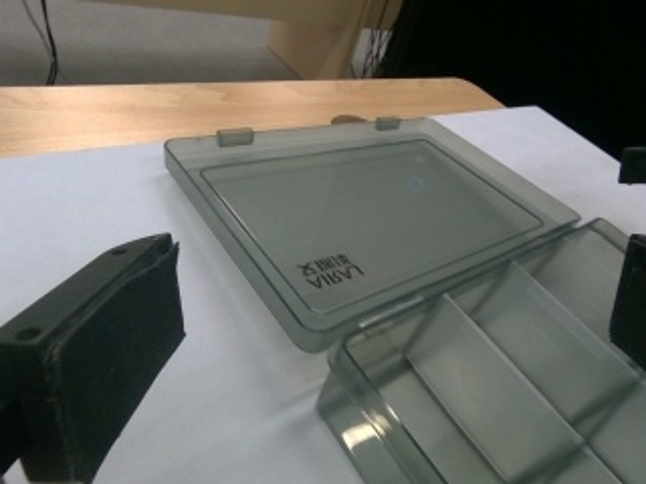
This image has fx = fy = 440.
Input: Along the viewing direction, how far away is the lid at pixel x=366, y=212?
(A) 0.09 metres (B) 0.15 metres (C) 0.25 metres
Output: (C) 0.25 metres
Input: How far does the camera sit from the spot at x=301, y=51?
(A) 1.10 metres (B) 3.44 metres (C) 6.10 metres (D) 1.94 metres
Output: (D) 1.94 metres
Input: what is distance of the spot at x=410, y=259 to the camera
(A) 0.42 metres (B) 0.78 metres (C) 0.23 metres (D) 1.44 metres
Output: (C) 0.23 metres
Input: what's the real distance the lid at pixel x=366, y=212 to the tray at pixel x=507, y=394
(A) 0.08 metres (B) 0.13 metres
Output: (B) 0.13 metres
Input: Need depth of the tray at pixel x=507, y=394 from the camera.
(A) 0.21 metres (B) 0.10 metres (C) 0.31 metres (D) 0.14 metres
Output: (D) 0.14 metres
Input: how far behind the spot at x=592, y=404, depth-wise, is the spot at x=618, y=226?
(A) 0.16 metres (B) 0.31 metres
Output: (A) 0.16 metres
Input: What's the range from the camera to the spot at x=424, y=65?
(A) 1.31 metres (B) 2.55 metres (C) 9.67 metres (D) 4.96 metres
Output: (A) 1.31 metres
